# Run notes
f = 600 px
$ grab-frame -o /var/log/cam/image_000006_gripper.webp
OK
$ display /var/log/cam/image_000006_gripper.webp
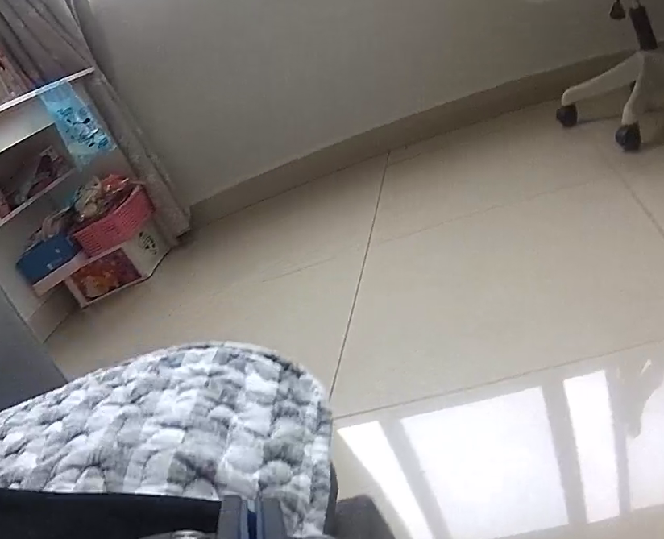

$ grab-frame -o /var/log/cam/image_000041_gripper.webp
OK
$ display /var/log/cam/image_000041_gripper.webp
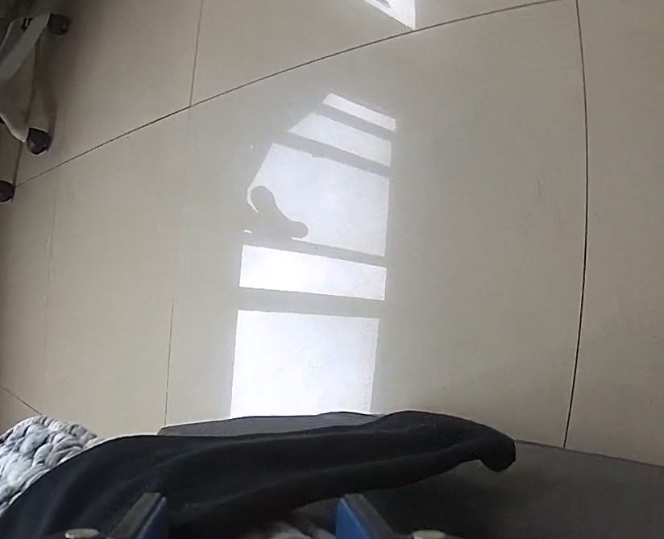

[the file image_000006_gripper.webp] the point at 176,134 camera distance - 210 centimetres
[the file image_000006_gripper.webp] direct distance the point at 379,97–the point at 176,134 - 74 centimetres
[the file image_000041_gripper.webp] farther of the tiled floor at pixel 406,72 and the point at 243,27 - the point at 243,27
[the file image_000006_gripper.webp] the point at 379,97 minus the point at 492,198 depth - 61 centimetres
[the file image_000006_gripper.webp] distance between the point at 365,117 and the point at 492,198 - 77 centimetres
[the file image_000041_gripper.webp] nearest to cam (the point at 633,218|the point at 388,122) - the point at 633,218
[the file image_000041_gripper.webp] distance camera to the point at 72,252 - 118 centimetres
